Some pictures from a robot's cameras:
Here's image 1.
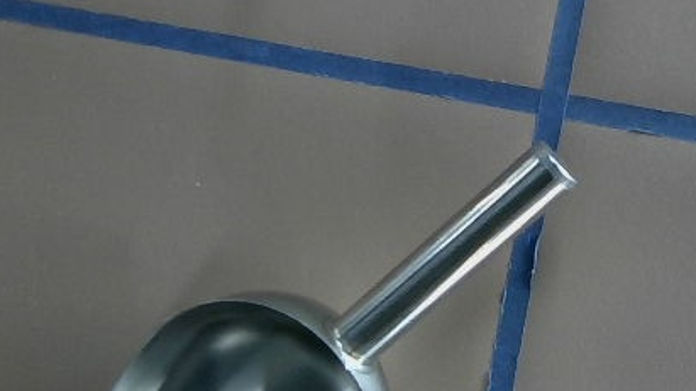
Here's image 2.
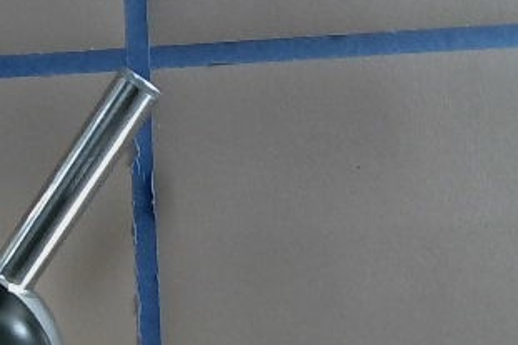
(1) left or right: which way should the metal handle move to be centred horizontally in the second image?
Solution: right
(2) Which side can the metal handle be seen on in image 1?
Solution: right
